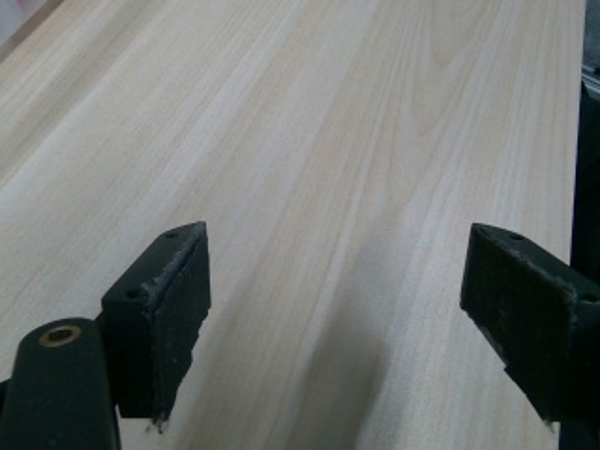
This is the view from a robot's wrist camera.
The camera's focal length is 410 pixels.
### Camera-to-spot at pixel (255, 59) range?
16.6 cm

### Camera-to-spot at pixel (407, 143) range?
16.1 cm

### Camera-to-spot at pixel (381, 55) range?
17.9 cm

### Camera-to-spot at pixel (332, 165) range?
15.1 cm

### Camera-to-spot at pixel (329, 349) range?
12.3 cm

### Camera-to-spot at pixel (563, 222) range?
15.8 cm

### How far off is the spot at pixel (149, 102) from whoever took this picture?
14.9 cm

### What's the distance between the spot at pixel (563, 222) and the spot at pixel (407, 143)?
6.8 cm

